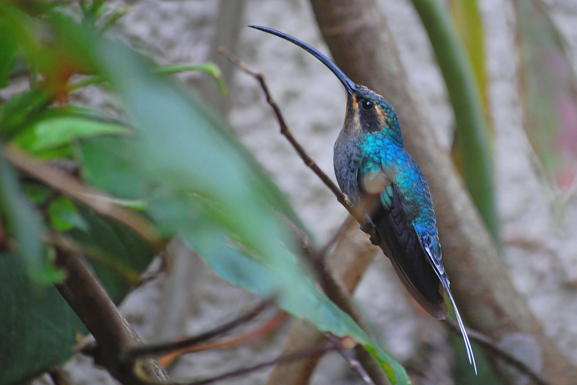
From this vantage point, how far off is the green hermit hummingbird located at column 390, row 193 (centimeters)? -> About 25.2 centimeters.
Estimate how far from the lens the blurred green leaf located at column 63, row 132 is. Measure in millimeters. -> About 328 millimeters.
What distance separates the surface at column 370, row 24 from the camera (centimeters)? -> About 37.8 centimeters.
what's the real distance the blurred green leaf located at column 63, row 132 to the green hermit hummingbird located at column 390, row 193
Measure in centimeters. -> About 14.3 centimeters.
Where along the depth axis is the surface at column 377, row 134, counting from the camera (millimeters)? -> About 270 millimeters.
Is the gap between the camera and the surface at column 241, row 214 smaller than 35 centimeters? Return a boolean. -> True
